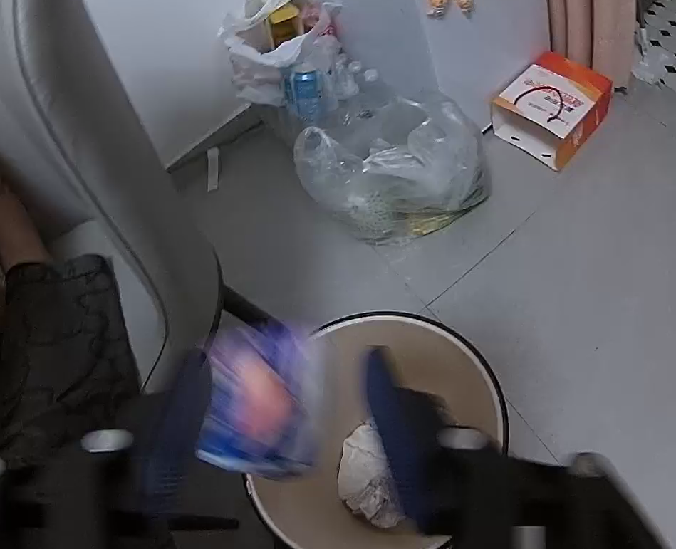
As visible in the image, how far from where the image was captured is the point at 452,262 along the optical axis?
881mm

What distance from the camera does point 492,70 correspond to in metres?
0.867

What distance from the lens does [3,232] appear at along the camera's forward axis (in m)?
0.511

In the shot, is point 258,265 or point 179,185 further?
point 179,185

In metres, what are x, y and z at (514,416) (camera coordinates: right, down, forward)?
(0.315, 0.251, 0.699)

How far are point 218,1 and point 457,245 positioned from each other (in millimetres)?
860

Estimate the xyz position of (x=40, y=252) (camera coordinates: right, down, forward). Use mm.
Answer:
(-430, -26, 530)

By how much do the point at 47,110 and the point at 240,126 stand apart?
1.062 meters

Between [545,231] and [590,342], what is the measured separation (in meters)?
0.256

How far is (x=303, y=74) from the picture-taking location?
2.688 ft

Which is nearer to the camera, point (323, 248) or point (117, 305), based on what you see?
point (117, 305)

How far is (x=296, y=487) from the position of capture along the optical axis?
17.55 inches

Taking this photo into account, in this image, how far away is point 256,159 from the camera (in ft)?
3.964

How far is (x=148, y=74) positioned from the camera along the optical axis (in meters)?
0.995

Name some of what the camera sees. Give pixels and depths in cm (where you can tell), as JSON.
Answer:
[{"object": "round cream trash bin", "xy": [485, 384], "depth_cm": 35.5}, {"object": "tissue pack", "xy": [258, 411]}]

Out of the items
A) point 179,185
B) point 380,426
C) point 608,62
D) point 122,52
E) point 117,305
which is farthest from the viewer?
point 179,185

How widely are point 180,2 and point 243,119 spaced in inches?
16.63

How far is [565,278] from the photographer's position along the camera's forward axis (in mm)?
783
